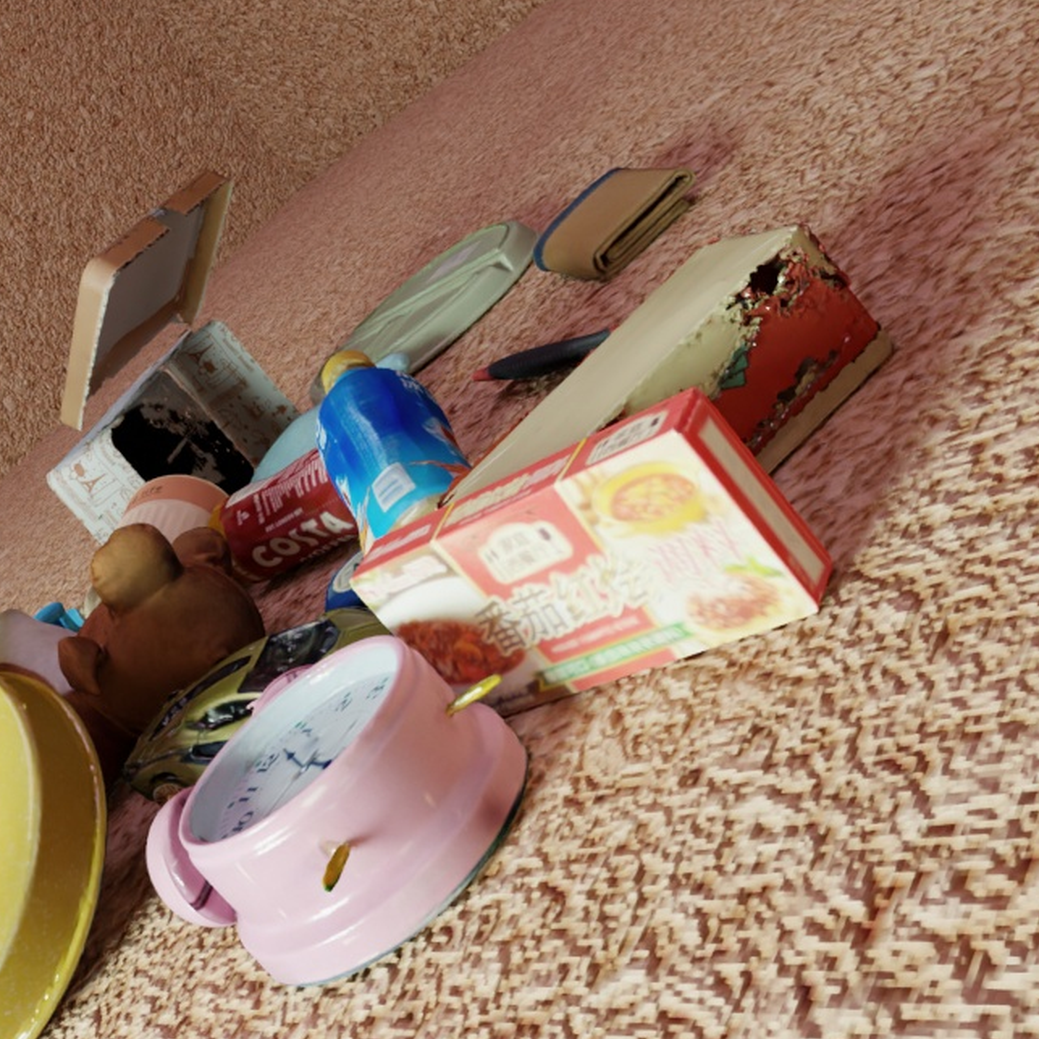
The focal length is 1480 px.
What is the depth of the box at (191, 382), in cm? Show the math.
Opposite edges: (212, 173), (97, 540)
True size ≈ 26.9 cm
Size in pixels = √((212 - 97)² + (540 - 173)²) = 385 px
Depth = focal length · true size / size in pixels = 1480 · 26.9 / 385 = 103.4 cm
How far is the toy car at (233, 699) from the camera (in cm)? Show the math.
Opposite edges: (129, 787), (361, 607)
True size ≈ 13.5 cm
Size in pixels = √((361 - 129)² + (787 - 607)²) = 294 px
Depth = focal length · true size / size in pixels = 1480 · 13.5 / 294 = 68.0 cm
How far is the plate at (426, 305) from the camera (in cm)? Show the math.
Opposite edges: (372, 359), (526, 225)
True size ≈ 16.3 cm
Size in pixels = √((526 - 372)² + (359 - 225)²) = 204 px
Depth = focal length · true size / size in pixels = 1480 · 16.3 / 204 = 118.3 cm
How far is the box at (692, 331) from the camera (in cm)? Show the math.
Opposite edges: (461, 486), (890, 343)
True size ≈ 17.4 cm
Size in pixels = √((890 - 461)² + (486 - 343)²) = 452 px
Depth = focal length · true size / size in pixels = 1480 · 17.4 / 452 = 57.0 cm
